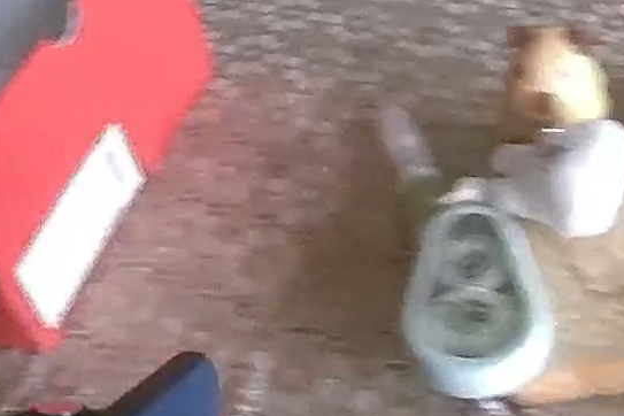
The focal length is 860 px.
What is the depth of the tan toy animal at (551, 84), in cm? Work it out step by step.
Physical span ≈ 4.4 cm
Edges: (505, 84), (606, 84)
Apparent span = 606 − 505 = 101 px
Distance from the camera = focal length × physical span / apparent span = 860 × 4.4 / 101 = 37.5 cm
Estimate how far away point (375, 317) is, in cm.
35.2
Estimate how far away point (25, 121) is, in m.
0.330
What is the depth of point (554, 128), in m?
0.360
